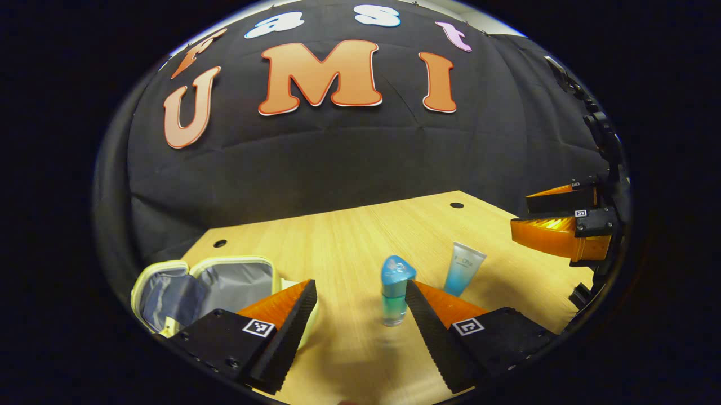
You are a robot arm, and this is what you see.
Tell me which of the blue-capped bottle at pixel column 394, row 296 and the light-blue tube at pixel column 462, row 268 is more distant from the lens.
The light-blue tube
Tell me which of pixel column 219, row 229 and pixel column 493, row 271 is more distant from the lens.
Pixel column 219, row 229
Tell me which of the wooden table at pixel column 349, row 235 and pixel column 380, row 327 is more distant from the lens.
The wooden table at pixel column 349, row 235
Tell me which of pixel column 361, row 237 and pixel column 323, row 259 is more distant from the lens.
Pixel column 361, row 237
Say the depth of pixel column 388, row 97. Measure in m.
Around 0.497 meters
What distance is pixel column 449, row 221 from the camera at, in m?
Around 0.530 meters
